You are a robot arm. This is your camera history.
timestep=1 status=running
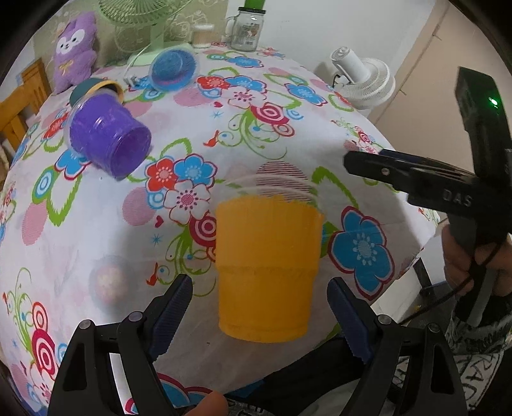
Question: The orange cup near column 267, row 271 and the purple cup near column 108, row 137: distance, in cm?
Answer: 15.7 centimeters

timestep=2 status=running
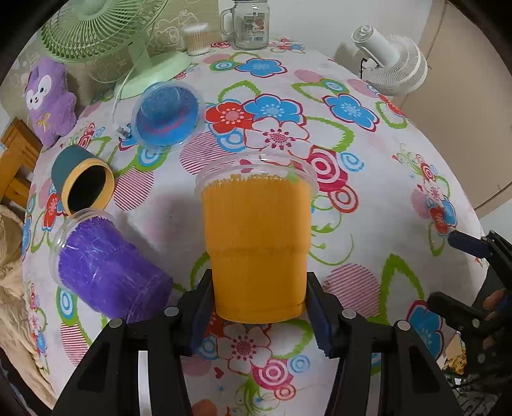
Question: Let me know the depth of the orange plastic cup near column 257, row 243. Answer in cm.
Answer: 8.8 centimeters

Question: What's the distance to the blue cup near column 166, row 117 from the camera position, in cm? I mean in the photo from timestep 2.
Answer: 20.2 centimeters

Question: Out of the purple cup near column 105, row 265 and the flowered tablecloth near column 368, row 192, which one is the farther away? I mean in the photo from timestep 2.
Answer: the flowered tablecloth

